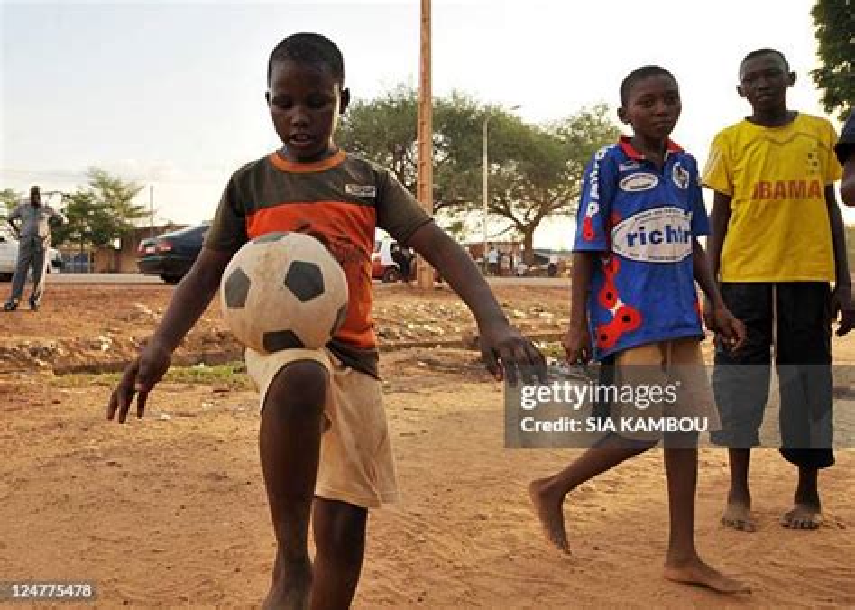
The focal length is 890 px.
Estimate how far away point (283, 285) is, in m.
2.027
